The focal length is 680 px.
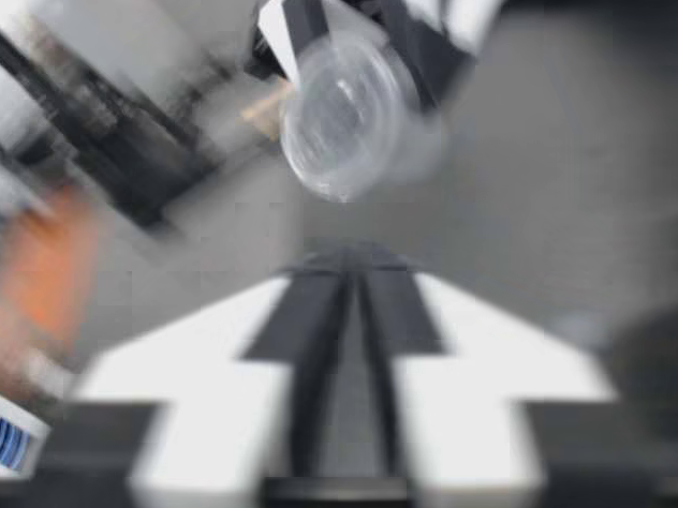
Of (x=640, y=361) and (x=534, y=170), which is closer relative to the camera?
(x=640, y=361)

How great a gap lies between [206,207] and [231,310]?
0.669 m

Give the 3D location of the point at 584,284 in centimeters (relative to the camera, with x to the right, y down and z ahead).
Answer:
(12.9, 1.6, 36.1)

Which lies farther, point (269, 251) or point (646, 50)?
point (269, 251)

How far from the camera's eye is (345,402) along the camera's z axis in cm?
43.4

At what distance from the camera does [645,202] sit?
365 millimetres

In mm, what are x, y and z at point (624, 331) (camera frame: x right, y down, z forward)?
(138, 38, 330)

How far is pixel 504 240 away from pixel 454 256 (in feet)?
0.118

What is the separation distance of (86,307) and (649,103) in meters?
0.647

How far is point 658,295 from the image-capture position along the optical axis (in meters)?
0.329

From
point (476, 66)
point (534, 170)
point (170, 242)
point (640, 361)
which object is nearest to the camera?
point (640, 361)

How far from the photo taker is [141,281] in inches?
29.24

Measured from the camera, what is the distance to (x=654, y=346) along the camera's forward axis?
31.5 centimetres

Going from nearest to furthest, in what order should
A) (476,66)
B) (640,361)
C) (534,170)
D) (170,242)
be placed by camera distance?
(640,361)
(534,170)
(476,66)
(170,242)

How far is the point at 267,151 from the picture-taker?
721 millimetres

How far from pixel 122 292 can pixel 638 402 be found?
59.0cm

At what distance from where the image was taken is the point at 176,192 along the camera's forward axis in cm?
72.0

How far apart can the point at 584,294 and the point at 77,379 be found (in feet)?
1.744

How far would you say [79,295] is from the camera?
0.845m

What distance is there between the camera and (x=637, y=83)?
0.421 metres

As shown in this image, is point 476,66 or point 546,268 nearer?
point 546,268

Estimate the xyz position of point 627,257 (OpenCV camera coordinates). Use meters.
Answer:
(0.148, 0.002, 0.352)

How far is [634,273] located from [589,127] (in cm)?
11.9
